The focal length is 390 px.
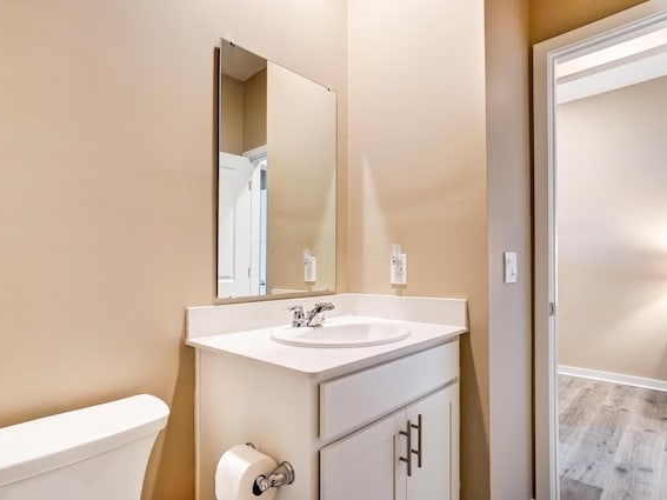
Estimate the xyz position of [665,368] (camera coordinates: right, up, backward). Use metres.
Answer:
(2.72, -0.97, -3.30)

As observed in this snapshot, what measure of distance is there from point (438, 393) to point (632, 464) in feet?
5.35

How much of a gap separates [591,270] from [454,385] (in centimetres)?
296

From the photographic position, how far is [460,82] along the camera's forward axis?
1506 mm

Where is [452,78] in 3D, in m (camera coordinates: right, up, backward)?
(0.46, 0.66, -1.53)

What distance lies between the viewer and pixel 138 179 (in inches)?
45.1

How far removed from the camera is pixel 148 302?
1.16 meters

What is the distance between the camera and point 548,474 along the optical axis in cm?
172

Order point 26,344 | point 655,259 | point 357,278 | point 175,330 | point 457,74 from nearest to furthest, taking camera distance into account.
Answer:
point 26,344 → point 175,330 → point 457,74 → point 357,278 → point 655,259

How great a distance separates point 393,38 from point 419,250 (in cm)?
92

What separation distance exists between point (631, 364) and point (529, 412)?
2432mm

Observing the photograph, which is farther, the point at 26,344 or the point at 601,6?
the point at 601,6

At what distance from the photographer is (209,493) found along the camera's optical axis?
1201 millimetres

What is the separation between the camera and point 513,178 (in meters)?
1.65

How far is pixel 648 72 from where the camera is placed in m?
3.23

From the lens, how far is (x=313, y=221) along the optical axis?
1.72m

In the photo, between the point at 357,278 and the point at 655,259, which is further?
the point at 655,259

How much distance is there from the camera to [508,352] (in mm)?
1575

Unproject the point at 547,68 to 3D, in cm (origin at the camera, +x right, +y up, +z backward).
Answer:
(94, 80, -176)

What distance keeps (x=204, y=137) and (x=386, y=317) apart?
1.01 meters

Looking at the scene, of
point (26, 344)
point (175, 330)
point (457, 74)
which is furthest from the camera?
point (457, 74)

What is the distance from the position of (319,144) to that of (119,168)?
2.90ft

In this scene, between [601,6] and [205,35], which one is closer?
[205,35]
